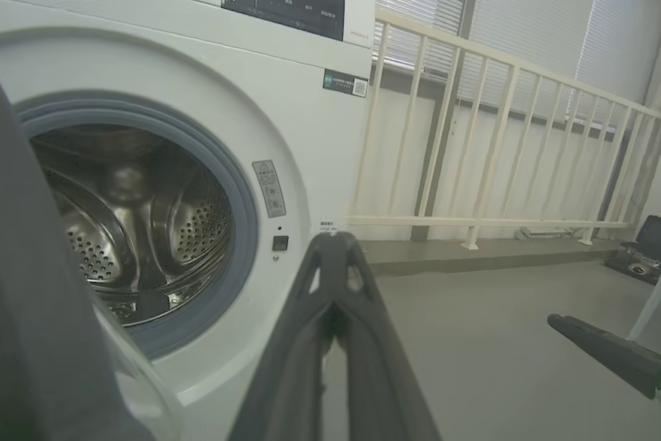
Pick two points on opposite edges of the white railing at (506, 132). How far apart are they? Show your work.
Physical span ≈ 84.1 cm
Opposite edges: (488, 230), (521, 59)
Span in the image = sqrt((521 - 488)^2 + (230 - 59)^2) = 174 px
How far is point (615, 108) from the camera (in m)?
2.186
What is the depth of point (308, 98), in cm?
47.4
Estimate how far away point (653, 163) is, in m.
2.437
